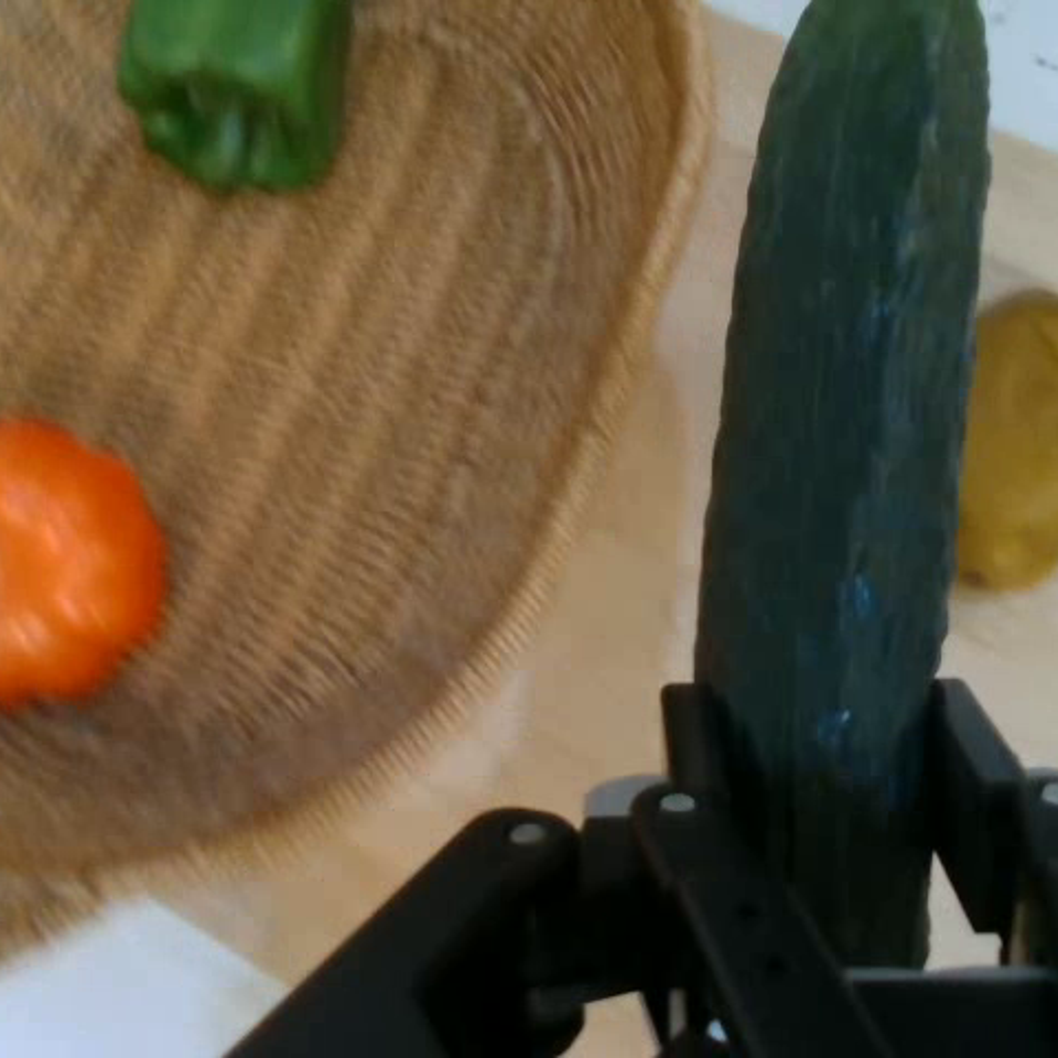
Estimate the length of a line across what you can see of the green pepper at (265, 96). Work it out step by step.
Real size ≈ 6.9 cm
Edges: (124, 96), (342, 96)
Size in the image = 342 - 124 = 218 px
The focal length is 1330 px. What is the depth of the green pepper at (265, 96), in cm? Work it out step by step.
Depth = focal length · real size / size in the image = 1330 · 6.9 / 218 = 42.1 cm
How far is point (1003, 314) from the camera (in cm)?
38.2
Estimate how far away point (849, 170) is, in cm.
16.1
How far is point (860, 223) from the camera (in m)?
0.159
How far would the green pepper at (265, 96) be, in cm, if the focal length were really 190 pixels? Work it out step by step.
Depth = focal length · real size / size in the image = 190 · 6.9 / 218 = 6.0 cm
